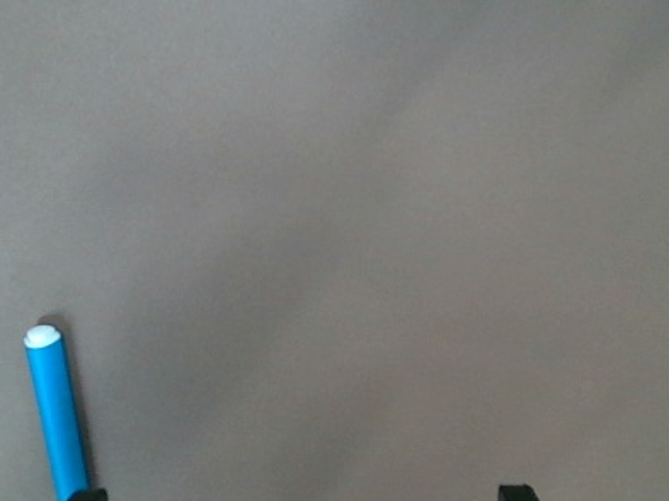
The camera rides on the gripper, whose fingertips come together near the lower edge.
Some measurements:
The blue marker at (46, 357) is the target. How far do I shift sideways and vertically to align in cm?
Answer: 12.3 cm left, 0.0 cm up
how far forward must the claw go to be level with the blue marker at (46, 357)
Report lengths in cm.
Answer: about 13.3 cm
